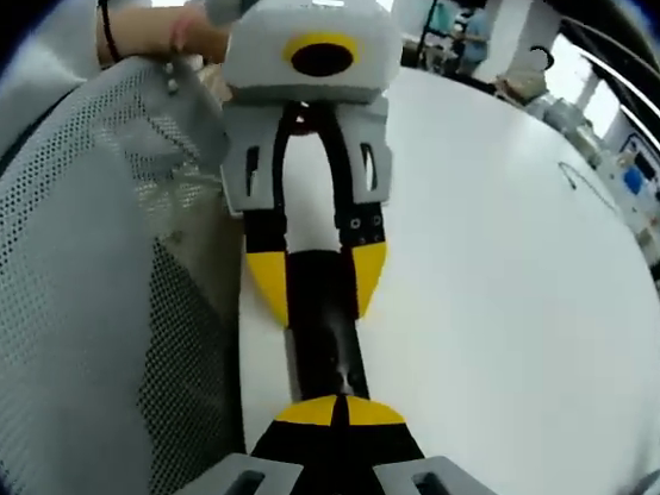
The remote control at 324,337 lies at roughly 0.131 metres from the camera.
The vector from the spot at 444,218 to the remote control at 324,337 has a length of 0.162 metres.
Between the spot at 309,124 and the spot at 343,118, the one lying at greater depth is the spot at 309,124.
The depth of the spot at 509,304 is 0.174 metres.
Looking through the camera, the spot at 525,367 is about 0.142 metres away.
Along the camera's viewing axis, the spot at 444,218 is 0.220 metres out.
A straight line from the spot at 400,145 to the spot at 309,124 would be 0.169 metres long.
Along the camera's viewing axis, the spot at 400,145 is 0.284 metres out.
